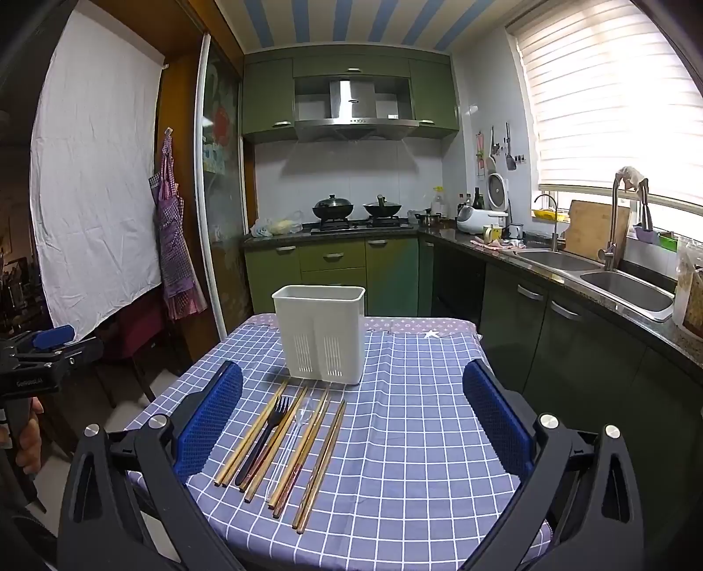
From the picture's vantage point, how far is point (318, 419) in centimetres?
36.9

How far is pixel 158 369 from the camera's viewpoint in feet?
5.320

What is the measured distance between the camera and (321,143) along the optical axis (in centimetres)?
214.1

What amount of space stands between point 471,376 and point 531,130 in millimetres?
1830

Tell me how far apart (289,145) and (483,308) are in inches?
80.06

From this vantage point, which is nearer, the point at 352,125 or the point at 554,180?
the point at 554,180

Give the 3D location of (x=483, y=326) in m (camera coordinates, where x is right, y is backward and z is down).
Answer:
(0.621, -1.141, 0.168)

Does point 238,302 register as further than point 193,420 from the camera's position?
Yes

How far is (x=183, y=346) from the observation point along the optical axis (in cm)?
149.2

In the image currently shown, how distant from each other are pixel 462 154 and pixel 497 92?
2.127 feet

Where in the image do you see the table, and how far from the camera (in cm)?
(417, 417), 35.8 cm

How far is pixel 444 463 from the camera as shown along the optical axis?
0.271 metres

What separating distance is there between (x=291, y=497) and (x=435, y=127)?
7.667 ft

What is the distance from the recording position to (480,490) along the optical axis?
0.219 metres

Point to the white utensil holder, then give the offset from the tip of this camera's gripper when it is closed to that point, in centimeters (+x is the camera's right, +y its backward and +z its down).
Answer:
[320,334], offset (-4.5, -29.3, 3.4)

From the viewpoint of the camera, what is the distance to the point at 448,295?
4.941ft

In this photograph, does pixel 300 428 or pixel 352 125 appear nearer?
pixel 300 428

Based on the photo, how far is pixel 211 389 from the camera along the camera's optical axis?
8.6cm

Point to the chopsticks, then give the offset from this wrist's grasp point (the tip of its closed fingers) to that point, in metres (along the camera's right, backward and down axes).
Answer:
[252,437], offset (-0.140, -0.200, 0.175)

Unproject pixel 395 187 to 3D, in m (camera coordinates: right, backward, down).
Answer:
(0.423, -2.320, -0.930)
